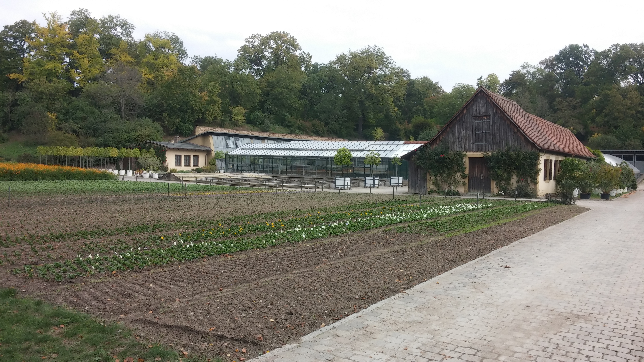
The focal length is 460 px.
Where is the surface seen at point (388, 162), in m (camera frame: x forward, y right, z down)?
(44.25, 6.36, -1.78)

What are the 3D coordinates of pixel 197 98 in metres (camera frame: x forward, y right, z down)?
(66.44, -17.81, -11.75)

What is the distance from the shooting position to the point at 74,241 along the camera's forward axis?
1104 centimetres

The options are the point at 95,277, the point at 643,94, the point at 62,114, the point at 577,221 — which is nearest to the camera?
the point at 95,277

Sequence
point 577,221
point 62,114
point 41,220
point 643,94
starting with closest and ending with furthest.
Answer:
point 41,220 < point 577,221 < point 62,114 < point 643,94

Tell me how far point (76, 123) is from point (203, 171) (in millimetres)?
17485

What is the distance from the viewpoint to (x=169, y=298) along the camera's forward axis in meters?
6.73

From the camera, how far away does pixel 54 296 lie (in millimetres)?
6711

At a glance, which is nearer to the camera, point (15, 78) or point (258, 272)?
point (258, 272)

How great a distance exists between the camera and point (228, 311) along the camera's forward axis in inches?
244

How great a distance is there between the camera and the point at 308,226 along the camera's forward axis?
14023mm

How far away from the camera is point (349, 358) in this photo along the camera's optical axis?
194 inches

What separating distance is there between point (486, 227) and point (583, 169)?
2015cm

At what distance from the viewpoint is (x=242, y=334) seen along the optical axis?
5488mm

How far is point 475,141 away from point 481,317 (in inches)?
1038

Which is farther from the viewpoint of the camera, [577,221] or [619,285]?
[577,221]

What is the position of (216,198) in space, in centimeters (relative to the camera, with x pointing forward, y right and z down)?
(2428, -550, 91)

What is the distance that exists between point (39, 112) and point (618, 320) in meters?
62.3

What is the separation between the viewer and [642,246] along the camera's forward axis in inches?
485

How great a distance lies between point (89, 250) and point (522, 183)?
25.6 metres

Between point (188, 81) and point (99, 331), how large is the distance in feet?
215

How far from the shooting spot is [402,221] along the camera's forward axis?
1567cm

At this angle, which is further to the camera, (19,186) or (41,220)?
(19,186)
